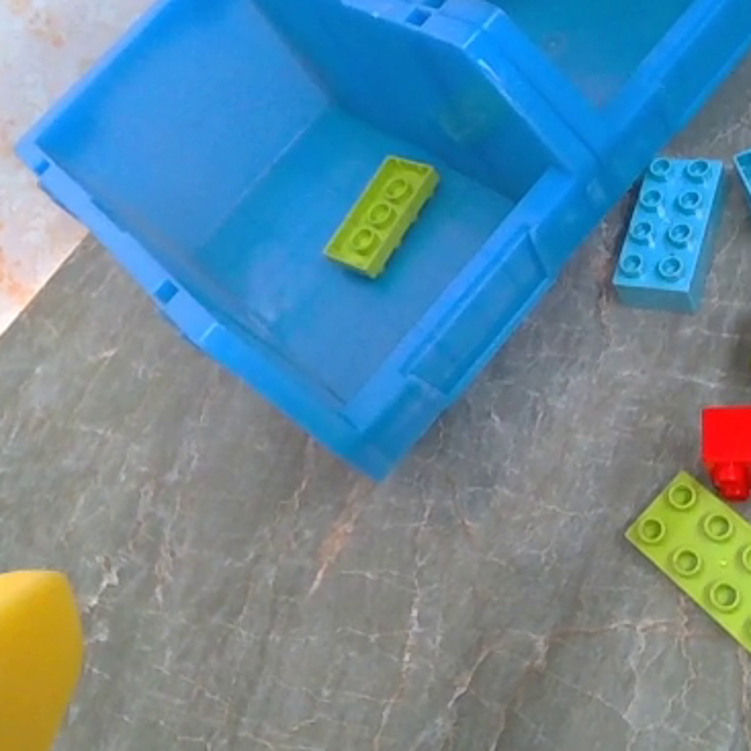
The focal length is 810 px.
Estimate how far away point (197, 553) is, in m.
0.37
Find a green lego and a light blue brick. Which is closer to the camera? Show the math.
Green lego: pixel (741, 578), depth ≈ 26.3 cm
Light blue brick: pixel (664, 264), depth ≈ 31.9 cm
Depths: 26.3 < 31.9
Answer: green lego
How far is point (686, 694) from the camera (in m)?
0.26
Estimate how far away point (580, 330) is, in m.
0.34
